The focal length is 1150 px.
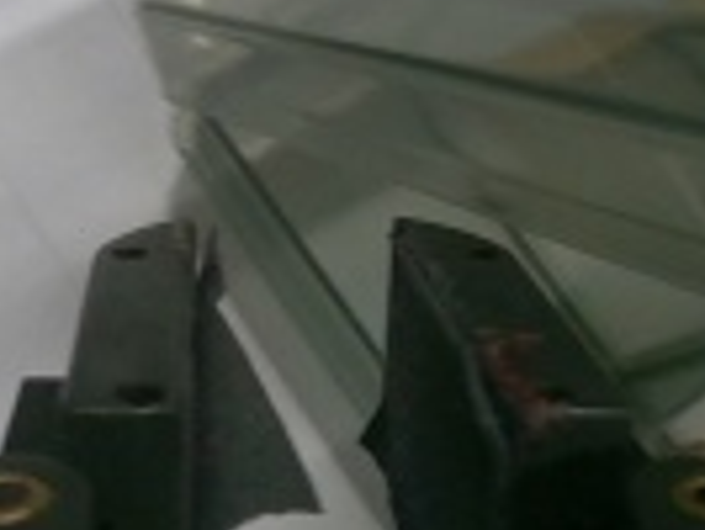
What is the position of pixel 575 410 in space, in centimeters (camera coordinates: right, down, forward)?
(1.4, 1.0, 8.0)

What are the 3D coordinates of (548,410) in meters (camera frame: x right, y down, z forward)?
(0.013, 0.010, 0.080)

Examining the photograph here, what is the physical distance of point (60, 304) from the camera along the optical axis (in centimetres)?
16.6

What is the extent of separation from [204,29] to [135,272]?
0.09 metres

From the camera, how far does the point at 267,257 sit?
0.541 ft

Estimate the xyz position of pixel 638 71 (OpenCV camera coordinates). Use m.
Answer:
(0.048, -0.033, 0.207)

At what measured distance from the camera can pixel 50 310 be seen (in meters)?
0.17

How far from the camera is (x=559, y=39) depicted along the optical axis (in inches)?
8.03

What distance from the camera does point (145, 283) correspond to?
99mm

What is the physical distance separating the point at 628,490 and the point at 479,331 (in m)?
0.02

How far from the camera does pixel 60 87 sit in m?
0.17

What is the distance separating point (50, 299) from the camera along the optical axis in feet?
0.54

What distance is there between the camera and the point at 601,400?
8.1cm

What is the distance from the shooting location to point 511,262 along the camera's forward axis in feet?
0.34
